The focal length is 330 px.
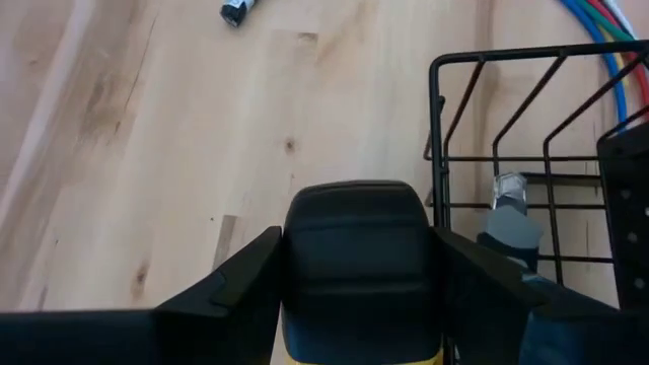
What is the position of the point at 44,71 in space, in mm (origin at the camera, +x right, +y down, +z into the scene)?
(-221, -88, 256)

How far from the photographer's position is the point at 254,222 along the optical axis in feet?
0.748

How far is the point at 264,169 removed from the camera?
23.5 cm

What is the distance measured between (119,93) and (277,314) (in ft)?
0.794

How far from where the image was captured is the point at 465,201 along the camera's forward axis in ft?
0.742

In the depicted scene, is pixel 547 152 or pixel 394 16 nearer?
pixel 547 152

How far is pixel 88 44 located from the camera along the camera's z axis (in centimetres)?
25.9

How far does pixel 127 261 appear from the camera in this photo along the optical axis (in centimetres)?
22.6

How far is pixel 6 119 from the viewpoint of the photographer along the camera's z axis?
0.249 metres

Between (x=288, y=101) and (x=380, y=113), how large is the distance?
69 millimetres

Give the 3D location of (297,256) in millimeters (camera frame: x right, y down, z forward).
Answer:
(-7, 19, 88)

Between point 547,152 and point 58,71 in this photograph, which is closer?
point 547,152

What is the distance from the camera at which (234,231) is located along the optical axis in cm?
22.7

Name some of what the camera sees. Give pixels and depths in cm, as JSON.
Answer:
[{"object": "black casing", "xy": [355, 265], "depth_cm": 8.5}]

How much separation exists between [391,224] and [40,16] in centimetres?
33.9

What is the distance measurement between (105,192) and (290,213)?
0.667ft

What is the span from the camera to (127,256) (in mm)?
226

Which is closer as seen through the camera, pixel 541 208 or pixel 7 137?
pixel 541 208
